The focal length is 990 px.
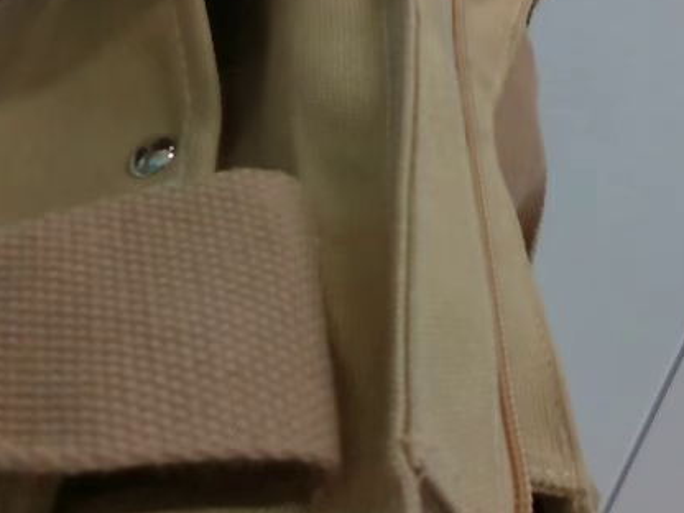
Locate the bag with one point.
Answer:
(301, 64)

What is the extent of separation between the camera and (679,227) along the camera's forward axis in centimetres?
53.8

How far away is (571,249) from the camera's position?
580 mm

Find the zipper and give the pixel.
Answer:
[490, 311]

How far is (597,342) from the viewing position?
1.823 feet

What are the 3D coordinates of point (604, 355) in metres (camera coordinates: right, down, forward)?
(0.144, 0.054, 0.551)

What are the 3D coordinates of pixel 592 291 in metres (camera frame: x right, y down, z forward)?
(0.142, 0.020, 0.565)

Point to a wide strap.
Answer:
[55,328]

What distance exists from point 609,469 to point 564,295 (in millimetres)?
100

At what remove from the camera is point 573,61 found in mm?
613

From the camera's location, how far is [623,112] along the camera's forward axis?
0.579 m

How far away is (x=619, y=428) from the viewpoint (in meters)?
0.536

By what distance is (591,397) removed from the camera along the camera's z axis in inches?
21.66

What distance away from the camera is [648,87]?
1.874 ft
